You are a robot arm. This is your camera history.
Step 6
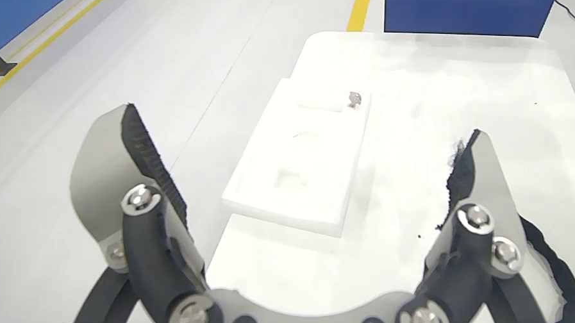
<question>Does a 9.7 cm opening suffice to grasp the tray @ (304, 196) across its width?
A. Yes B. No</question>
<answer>B.</answer>
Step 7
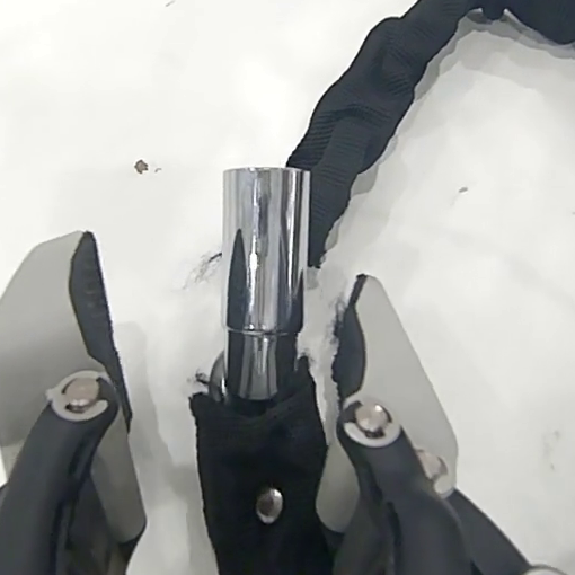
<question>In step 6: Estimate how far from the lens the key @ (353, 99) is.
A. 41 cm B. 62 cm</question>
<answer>B.</answer>
